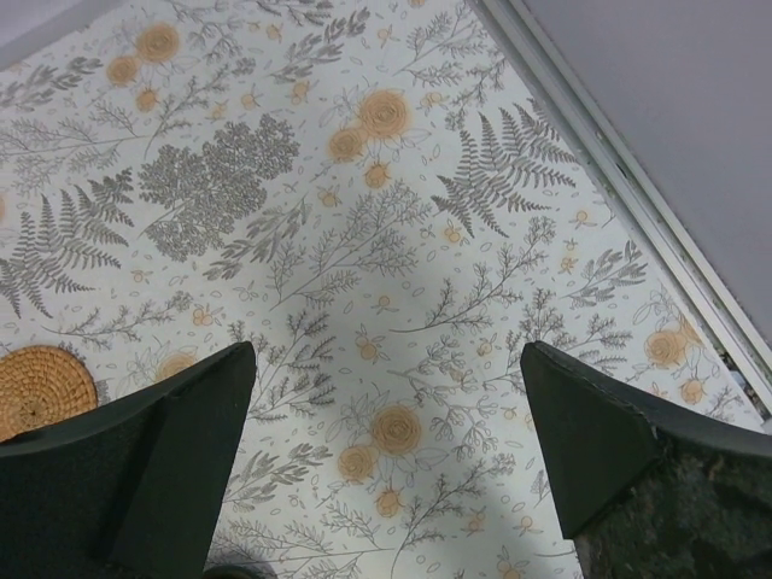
The woven coaster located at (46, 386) lies ahead of the gripper tips, along the gripper axis, by 0.106 meters.
To line the gripper up with the woven coaster, it needs to move 0.282 meters to the left.
